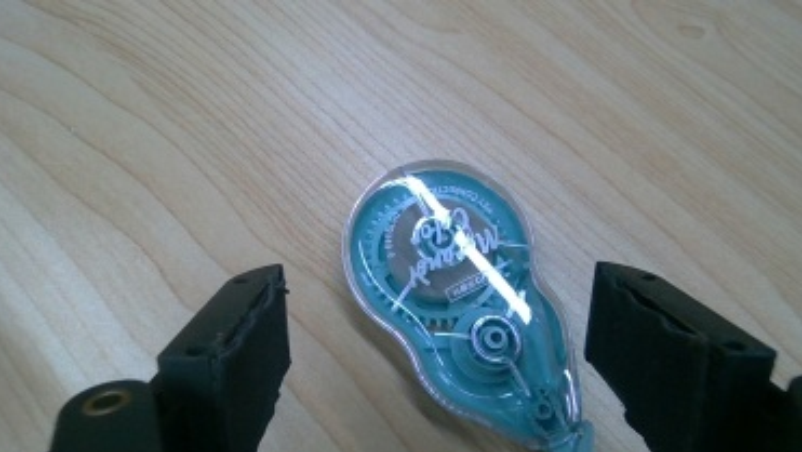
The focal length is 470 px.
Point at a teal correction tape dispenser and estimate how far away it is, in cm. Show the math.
Location: (459, 314)
Endpoints: (413, 364), (556, 302)
Span in the image = sqrt((556 - 413)^2 + (364 - 302)^2) = 156 px
True span ≈ 4.1 cm
Depth = focal length * true span / span in the image = 470 * 4.1 / 156 = 12.4 cm
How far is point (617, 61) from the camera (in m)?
0.163
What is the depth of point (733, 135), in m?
0.154
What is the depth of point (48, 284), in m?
0.132
